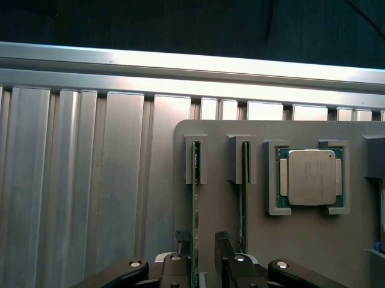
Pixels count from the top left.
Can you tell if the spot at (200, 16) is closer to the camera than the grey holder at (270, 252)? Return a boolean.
false
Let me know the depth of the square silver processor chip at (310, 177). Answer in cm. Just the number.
18.1
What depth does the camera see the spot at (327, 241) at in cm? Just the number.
19.4
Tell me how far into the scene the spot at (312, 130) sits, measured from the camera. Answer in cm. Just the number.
19.8
